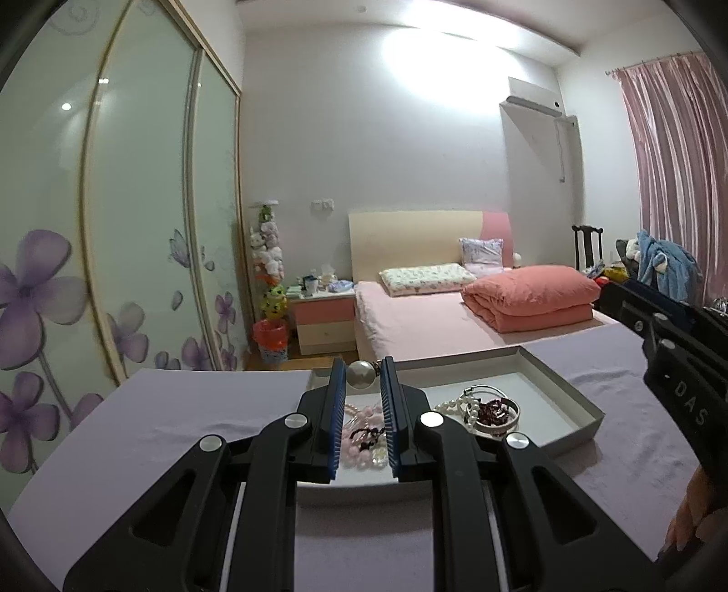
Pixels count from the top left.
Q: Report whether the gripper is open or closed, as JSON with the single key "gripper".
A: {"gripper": "open"}
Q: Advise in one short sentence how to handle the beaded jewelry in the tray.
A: Lift it gently without tugging, so the strands don't snap or tangle.
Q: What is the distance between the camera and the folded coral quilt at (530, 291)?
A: 45.4 in.
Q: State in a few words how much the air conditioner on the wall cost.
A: Can't tell from the photo.
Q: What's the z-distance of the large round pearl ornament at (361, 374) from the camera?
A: 4.7 in.
